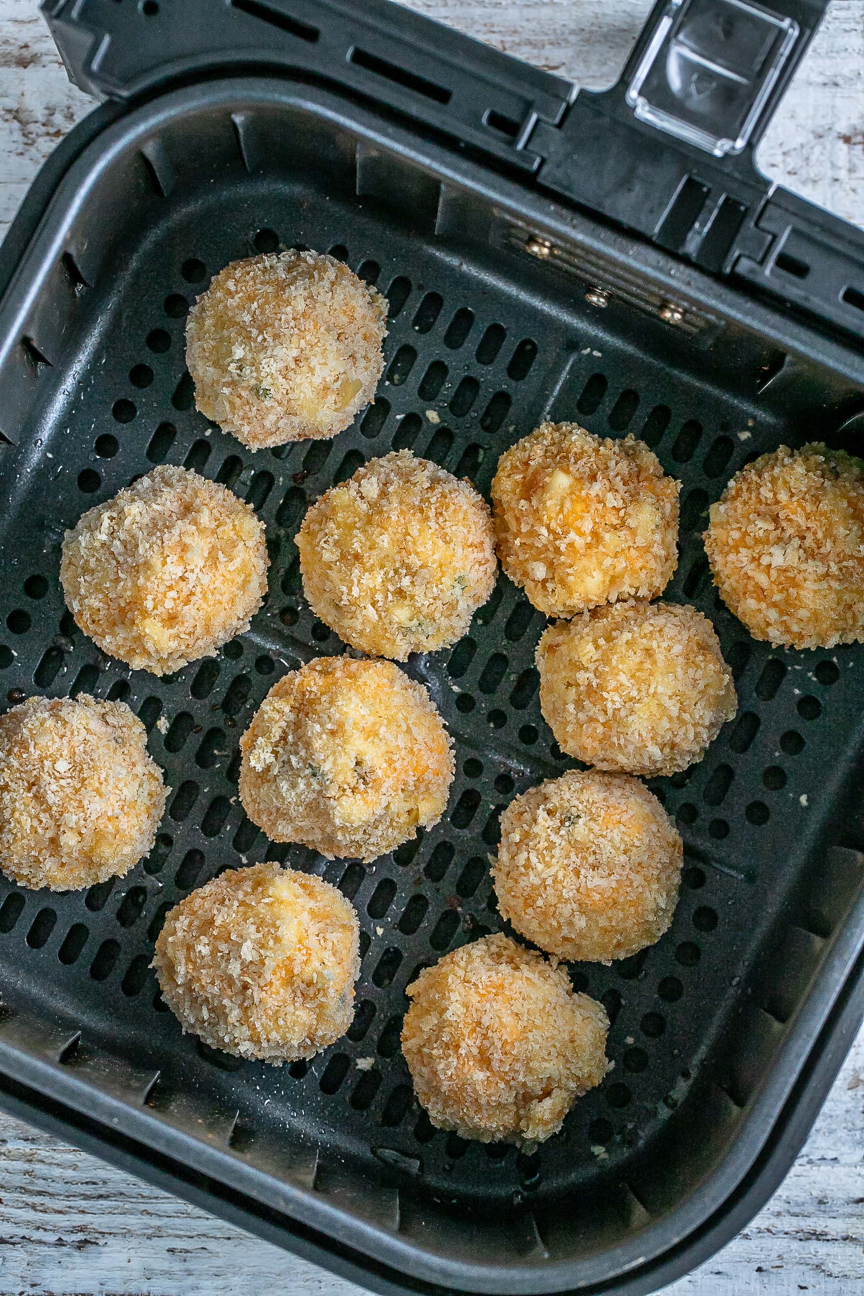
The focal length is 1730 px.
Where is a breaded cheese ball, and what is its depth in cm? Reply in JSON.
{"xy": [346, 758], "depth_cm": 38.0}
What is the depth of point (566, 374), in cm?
40.4
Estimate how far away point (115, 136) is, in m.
0.358
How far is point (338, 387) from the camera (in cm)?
39.4
